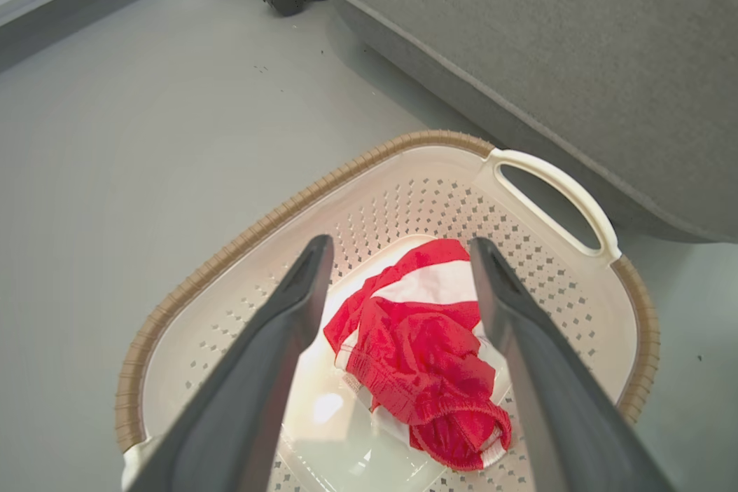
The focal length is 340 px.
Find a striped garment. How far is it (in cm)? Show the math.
Location: (428, 344)
Opposite edges: (389, 266), (438, 462)
Span in the image = √((438 − 389)² + (462 − 266)²) = 202 px
True span ≈ 16.3 cm
Depth = focal length × true span / span in the image = 340 × 16.3 / 202 = 27.4 cm
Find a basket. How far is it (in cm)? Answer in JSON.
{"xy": [223, 256], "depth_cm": 21.1}
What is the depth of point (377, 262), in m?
0.36
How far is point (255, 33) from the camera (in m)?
0.50
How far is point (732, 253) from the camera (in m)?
0.41
